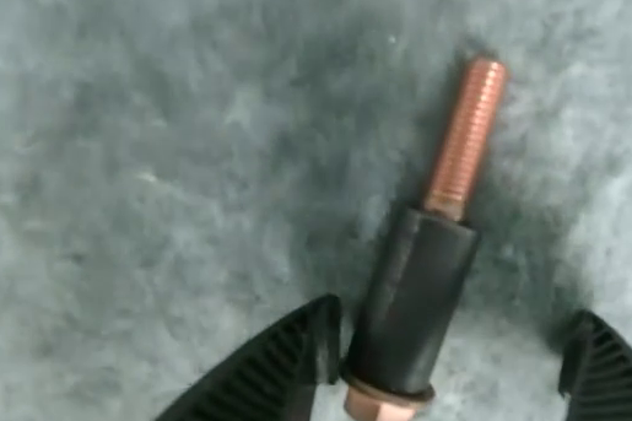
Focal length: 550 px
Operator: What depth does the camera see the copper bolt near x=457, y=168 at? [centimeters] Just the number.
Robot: 10.6
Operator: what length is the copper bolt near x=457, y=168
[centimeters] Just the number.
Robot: 3.1
